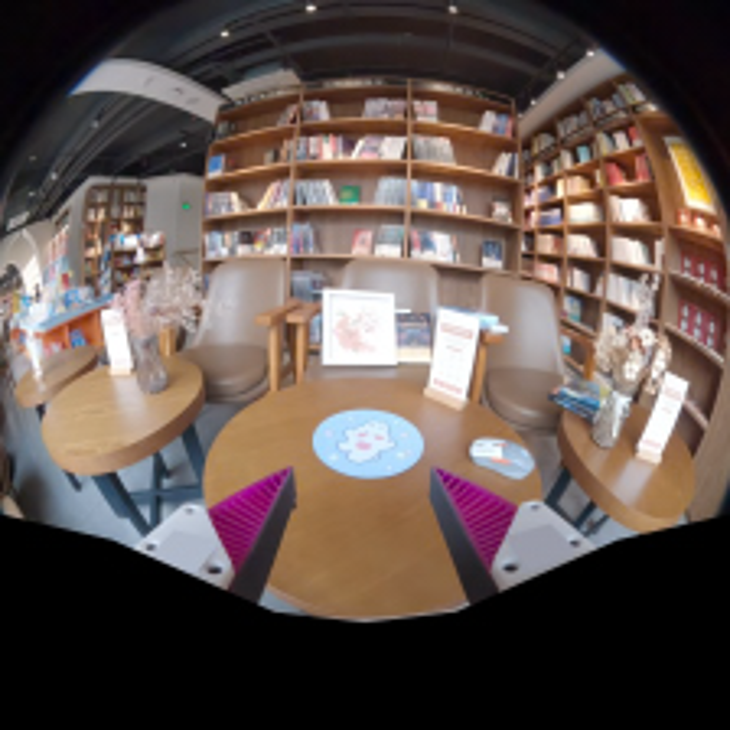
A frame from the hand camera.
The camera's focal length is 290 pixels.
What depth would a depth sensor at the camera report for the round blue mat at (369,441) (millimetres)? Format: JSON
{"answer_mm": 510}
In this picture, how far from the camera is the mouse at (500,457) (millimetres)? Format: JSON
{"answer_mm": 427}
which one is more distant the point at (513,399) or the point at (363,219)
Format: JSON
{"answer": "point at (363,219)"}
Could you tell me how far apart the round blue mat at (369,441) and the point at (298,125) really are (millimetres)? Format: JSON
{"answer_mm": 2159}
